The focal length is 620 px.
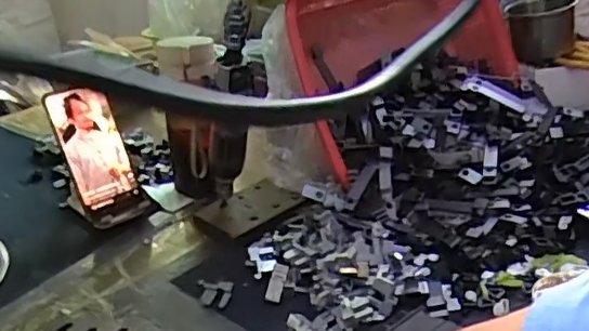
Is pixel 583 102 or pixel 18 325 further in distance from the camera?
pixel 583 102

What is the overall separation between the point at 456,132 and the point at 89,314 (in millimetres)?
470

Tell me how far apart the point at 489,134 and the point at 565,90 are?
0.201m

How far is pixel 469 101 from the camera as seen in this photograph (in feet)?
2.670

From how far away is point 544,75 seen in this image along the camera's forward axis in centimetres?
90.0

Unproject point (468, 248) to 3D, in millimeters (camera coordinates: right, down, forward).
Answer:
(173, 82, 619)

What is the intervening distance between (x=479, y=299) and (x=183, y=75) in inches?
16.51

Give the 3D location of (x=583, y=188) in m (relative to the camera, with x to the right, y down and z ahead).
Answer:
(0.313, 0.025, 0.674)

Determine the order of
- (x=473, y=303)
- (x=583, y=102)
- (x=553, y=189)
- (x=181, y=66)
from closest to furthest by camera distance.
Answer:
(x=473, y=303), (x=553, y=189), (x=181, y=66), (x=583, y=102)

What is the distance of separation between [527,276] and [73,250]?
542mm

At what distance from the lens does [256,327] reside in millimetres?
574

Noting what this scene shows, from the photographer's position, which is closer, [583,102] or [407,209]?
[407,209]

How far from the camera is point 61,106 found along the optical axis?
0.742 meters

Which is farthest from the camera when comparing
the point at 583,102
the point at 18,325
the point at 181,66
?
the point at 583,102

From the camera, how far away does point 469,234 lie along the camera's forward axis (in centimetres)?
63.3

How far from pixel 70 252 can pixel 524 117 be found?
604mm

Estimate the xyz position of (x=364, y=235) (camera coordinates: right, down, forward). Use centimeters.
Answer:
(7.0, 7.0, 62.2)

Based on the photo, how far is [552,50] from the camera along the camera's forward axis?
3.127ft

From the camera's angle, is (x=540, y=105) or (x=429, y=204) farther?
(x=540, y=105)

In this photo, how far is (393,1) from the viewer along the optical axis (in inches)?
34.53

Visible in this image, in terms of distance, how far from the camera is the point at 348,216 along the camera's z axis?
2.151ft

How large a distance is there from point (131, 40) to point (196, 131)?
1.089 m

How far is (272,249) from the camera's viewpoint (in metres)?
0.654
